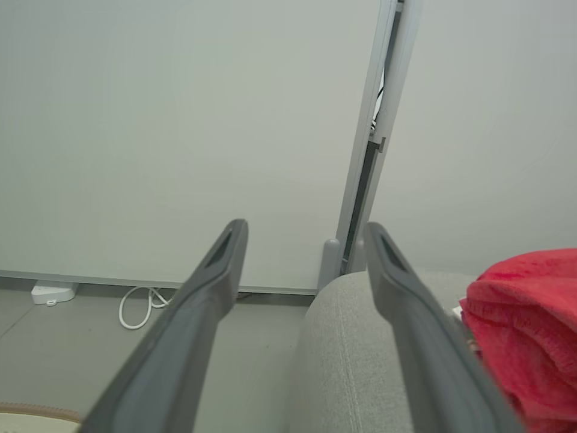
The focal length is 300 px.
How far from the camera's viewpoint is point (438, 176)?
66.4 centimetres

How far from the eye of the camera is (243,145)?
63.0 centimetres

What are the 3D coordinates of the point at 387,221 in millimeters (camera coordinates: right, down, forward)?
(245, 13, 717)

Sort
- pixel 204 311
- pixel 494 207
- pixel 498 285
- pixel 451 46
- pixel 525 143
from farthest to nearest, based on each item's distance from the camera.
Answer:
pixel 494 207 > pixel 525 143 > pixel 451 46 > pixel 498 285 > pixel 204 311

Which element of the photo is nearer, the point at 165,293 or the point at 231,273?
the point at 231,273

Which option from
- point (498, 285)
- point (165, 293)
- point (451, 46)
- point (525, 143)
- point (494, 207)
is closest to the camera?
point (498, 285)

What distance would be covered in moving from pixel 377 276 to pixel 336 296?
341 millimetres

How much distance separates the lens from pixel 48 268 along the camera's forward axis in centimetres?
75.9

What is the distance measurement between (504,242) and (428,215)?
24.6cm

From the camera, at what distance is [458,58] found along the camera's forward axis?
55.0 centimetres

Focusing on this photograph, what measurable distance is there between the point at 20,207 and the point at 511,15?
43.62 inches

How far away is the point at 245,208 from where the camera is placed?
0.695 metres

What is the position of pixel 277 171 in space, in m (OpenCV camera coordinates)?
(-0.025, -0.100, 0.657)

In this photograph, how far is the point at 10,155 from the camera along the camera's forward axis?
2.069ft

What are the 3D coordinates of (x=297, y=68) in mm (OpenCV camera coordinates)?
(17, -287, 565)

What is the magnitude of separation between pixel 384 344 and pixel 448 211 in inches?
20.23

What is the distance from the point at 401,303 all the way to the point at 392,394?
0.796 ft

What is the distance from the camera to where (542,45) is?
1.746 feet

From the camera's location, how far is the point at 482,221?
2.352 feet

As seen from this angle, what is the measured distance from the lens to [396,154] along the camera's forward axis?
0.642 m

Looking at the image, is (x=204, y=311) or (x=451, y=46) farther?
(x=451, y=46)

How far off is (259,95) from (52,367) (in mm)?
710

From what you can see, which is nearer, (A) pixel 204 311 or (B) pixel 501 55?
(A) pixel 204 311
